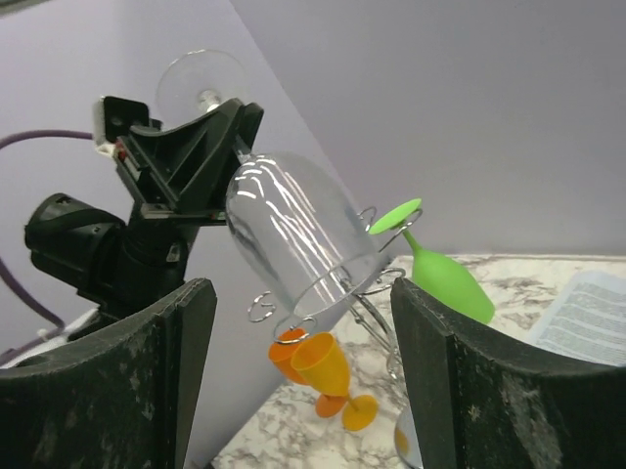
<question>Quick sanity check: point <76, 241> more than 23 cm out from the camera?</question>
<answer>yep</answer>
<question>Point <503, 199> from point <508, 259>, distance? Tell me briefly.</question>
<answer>roughly 14.4 cm</answer>
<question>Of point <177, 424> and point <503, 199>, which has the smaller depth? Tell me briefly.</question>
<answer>point <177, 424></answer>
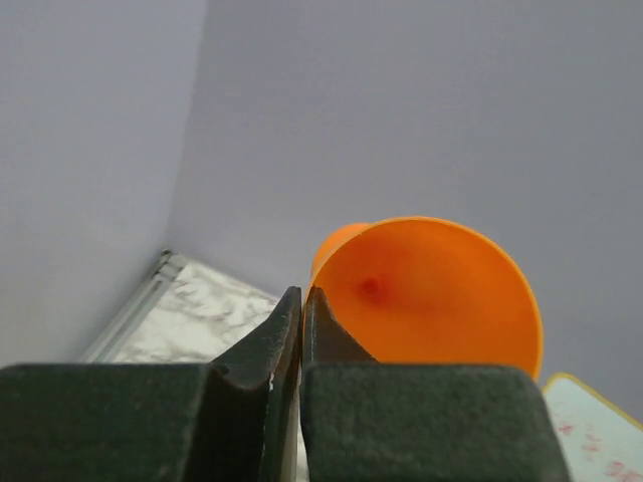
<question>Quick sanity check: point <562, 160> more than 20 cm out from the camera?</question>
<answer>yep</answer>
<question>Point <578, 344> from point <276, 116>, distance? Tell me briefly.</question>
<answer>roughly 67.4 cm</answer>
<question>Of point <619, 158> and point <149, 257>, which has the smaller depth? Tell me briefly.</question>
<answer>point <619, 158></answer>
